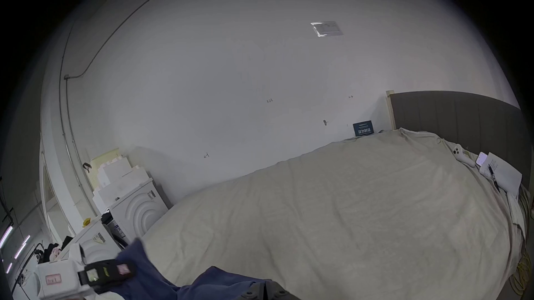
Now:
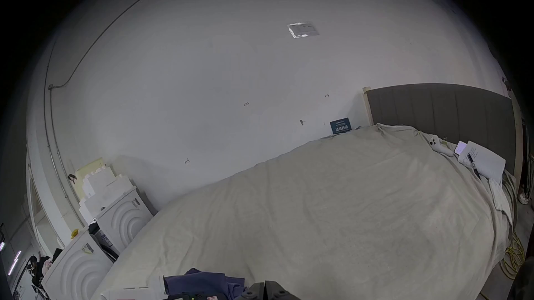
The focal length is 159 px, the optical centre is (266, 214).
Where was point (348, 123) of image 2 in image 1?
[371, 126]
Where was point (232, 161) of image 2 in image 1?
[253, 158]
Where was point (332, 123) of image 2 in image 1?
[355, 125]
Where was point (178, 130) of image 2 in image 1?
[199, 124]
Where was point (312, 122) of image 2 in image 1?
[336, 123]
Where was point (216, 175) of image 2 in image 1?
[236, 171]
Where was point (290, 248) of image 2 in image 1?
[322, 251]
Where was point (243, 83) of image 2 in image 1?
[266, 80]
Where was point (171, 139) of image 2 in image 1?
[191, 132]
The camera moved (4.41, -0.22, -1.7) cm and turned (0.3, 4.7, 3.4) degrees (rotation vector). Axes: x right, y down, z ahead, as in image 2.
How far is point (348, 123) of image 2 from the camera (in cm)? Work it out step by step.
Same point in image 1: (371, 126)
Lens distortion: too large to triangulate
Estimated depth ≈ 105.9 cm
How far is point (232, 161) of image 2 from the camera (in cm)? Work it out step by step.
Same point in image 1: (253, 158)
Lens distortion: small
Without the rotation = (253, 158) rotated by (-0.3, -4.7, -3.4) degrees = (236, 160)
Shift in x = 236 - 232 = 4 px, too small to triangulate
Estimated depth ≈ 121.7 cm
